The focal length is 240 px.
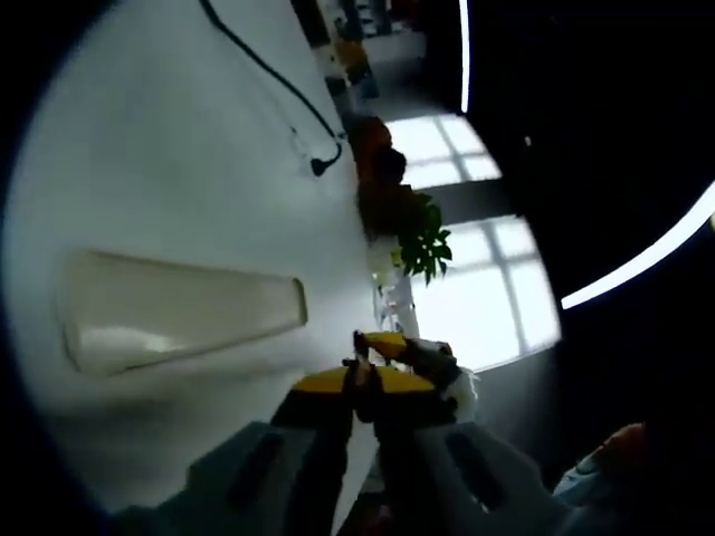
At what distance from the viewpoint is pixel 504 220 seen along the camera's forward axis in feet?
8.388

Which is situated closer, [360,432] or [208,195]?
[208,195]

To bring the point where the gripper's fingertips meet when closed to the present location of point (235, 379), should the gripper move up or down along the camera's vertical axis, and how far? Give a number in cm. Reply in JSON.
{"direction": "down", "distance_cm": 2.7}

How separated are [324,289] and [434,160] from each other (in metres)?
3.265

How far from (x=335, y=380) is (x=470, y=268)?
269.3cm

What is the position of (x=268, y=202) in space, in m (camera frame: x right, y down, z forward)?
(-0.100, -0.065, 0.225)

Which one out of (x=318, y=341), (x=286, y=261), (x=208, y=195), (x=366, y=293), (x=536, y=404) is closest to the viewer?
(x=208, y=195)

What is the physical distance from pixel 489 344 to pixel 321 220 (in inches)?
97.66

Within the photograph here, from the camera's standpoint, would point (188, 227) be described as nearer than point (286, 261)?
Yes

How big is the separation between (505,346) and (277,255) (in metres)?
2.678

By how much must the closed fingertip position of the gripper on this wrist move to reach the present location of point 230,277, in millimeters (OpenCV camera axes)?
(-94, -41, 26)

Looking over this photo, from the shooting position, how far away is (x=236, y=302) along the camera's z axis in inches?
5.98

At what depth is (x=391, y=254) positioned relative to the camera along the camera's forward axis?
932 mm

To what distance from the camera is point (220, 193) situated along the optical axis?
15.0 centimetres

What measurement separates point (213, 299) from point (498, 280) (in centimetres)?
278.5

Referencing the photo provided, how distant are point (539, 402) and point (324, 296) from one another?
9.790 ft

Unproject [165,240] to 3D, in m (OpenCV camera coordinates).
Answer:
(-0.111, -0.013, 0.095)

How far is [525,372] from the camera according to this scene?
1962mm

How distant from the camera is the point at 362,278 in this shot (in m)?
0.695

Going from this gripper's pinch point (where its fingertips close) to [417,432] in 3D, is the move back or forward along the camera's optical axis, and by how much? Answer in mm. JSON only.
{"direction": "back", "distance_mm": 69}

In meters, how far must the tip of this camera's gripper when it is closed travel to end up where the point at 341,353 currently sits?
0.258

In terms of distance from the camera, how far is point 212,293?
12.9cm

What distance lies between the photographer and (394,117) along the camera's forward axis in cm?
343.9

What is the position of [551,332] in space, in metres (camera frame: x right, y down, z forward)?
(2.222, 0.801, 2.030)

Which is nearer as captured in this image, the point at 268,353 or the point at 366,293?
the point at 268,353

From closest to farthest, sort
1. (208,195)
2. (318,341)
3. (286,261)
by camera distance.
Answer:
(208,195) → (286,261) → (318,341)

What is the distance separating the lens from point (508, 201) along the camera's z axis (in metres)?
2.607
